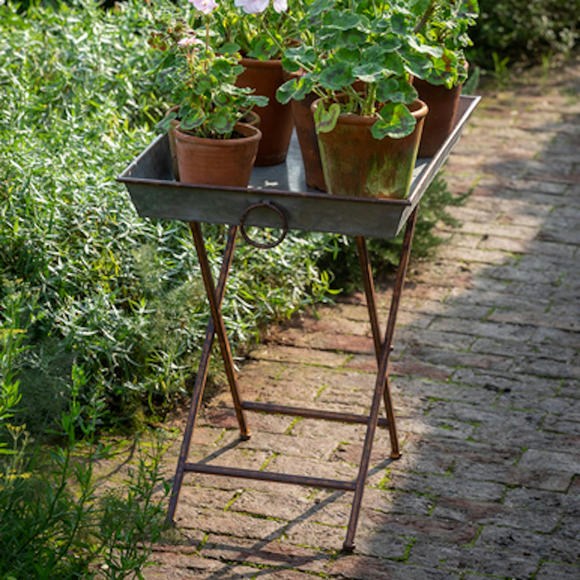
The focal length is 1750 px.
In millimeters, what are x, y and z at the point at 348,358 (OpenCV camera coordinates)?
(266, 313, 8008)

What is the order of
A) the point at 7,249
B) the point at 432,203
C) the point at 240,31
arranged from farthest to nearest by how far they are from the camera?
the point at 432,203, the point at 7,249, the point at 240,31

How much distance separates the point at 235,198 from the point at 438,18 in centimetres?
83

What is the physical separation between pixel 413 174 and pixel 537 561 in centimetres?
126

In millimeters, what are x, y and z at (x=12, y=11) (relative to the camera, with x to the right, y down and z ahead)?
(-1575, -1579, 9953)

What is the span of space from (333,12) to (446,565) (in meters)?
1.86

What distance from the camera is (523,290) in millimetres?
9148

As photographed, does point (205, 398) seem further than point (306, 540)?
Yes

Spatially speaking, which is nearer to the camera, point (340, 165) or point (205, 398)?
point (340, 165)

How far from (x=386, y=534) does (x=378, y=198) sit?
157 centimetres

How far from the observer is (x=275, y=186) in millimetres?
5137

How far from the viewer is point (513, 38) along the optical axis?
16.2 metres

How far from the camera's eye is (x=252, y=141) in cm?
482

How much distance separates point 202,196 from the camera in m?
4.75

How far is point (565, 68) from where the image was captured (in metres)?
16.3

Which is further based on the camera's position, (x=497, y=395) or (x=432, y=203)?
(x=432, y=203)

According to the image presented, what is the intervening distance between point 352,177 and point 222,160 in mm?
358

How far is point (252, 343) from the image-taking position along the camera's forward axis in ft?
26.9

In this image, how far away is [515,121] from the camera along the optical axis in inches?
546

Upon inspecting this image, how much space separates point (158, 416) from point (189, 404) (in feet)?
0.80

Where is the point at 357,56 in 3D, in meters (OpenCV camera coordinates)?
(0.17, -0.59, 4.46)

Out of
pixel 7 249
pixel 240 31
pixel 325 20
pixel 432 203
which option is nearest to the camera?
pixel 325 20

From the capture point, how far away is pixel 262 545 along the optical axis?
5605mm
